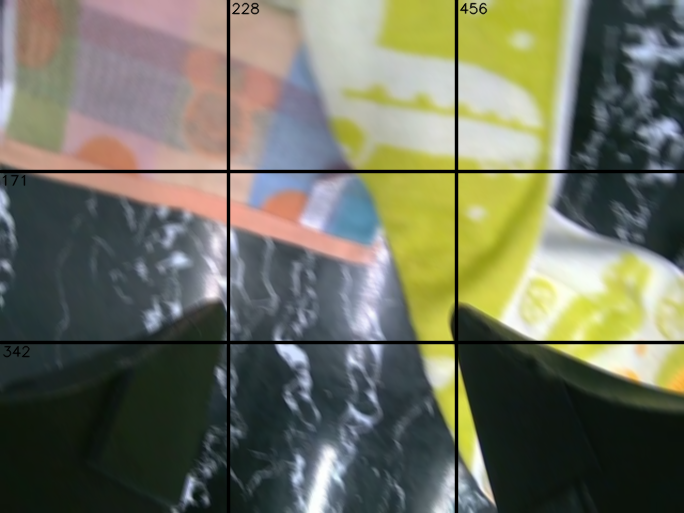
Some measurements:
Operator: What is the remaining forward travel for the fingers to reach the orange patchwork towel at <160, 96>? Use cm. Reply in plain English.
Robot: 14.2 centimetres in the pointing direction.
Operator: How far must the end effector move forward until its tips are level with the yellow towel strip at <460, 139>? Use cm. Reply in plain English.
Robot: Around 11.5 centimetres to go.
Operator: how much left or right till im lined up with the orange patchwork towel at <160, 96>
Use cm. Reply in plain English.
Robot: 10.4 centimetres to the left, more or less.
